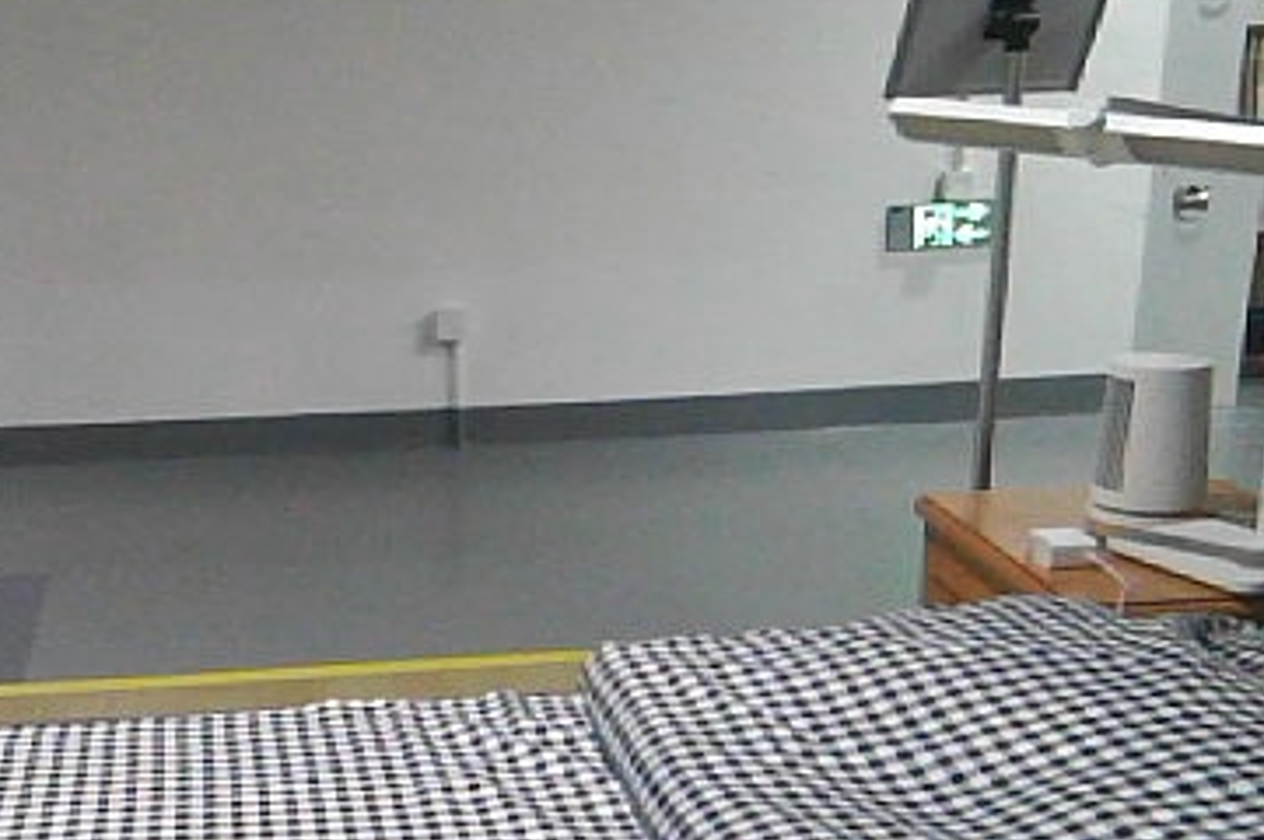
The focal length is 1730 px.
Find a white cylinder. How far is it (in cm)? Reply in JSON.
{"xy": [1153, 470], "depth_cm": 197.4}
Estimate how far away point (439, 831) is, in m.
1.277
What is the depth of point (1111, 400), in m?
2.005
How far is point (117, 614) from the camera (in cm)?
343.3
